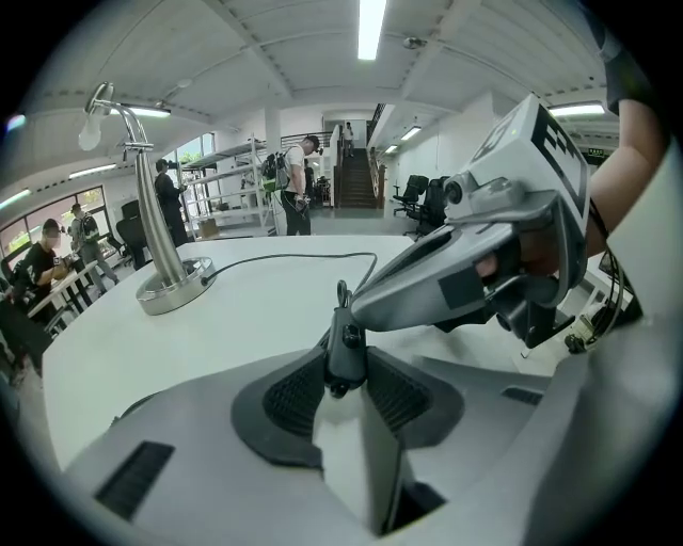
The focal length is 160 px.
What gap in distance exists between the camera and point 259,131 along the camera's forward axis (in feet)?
13.493

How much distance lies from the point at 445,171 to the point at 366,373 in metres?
4.229

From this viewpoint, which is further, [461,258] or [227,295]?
[227,295]

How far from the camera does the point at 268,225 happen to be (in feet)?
10.258

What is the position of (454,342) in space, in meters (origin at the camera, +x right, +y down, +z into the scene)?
(0.110, 0.071, 0.133)

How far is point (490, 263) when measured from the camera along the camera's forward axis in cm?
6.6

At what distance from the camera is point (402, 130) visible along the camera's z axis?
345.7 centimetres

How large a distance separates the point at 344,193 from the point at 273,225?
101.66 inches

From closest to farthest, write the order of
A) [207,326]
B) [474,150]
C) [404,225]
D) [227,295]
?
[207,326] < [227,295] < [474,150] < [404,225]

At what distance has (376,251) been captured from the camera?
1.106 ft

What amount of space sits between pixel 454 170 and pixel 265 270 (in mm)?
3937

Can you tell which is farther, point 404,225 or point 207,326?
point 404,225

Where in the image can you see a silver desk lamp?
(152,219)

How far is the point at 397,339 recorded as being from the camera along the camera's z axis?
0.143 metres

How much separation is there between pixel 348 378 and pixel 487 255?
98 mm

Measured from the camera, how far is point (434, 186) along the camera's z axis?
210.2cm

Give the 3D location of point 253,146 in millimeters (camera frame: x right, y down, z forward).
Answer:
(-1426, -1999, 2009)

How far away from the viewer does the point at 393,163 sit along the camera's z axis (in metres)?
5.303
